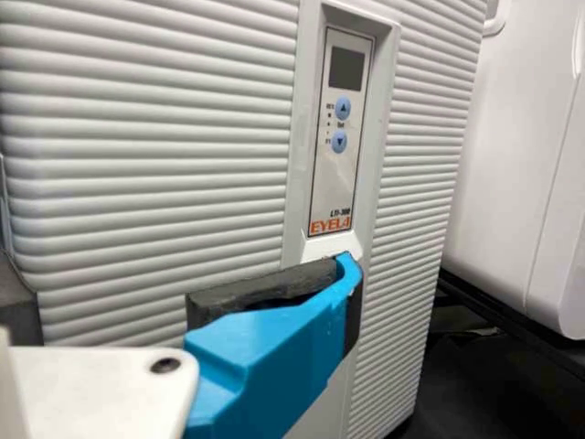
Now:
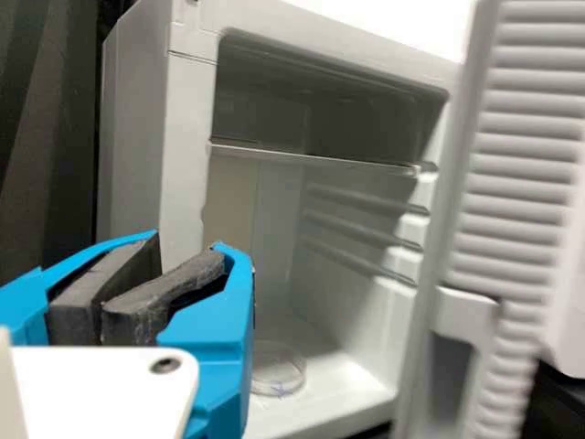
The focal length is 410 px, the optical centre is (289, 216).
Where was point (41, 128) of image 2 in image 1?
out of view
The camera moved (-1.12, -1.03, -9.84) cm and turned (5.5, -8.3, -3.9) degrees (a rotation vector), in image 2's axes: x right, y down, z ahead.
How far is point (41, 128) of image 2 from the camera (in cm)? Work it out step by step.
Match in image 1: out of view, so can't triangulate
Estimated depth ≈ 42.5 cm
